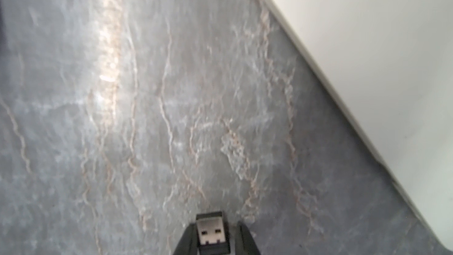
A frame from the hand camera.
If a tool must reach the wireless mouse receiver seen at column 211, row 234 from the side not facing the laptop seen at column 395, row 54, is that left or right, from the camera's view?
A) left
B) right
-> A
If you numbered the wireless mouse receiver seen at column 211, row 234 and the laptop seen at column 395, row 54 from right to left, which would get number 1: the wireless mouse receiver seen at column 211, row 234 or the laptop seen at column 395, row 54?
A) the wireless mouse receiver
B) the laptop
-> B
